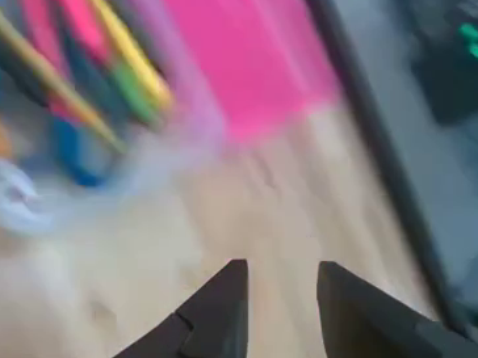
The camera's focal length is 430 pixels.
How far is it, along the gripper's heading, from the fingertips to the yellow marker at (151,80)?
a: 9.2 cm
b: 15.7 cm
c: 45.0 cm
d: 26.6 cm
b

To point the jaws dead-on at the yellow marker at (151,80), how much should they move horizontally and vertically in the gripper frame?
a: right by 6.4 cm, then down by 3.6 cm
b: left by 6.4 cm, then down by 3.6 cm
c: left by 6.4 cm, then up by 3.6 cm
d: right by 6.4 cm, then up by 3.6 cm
c

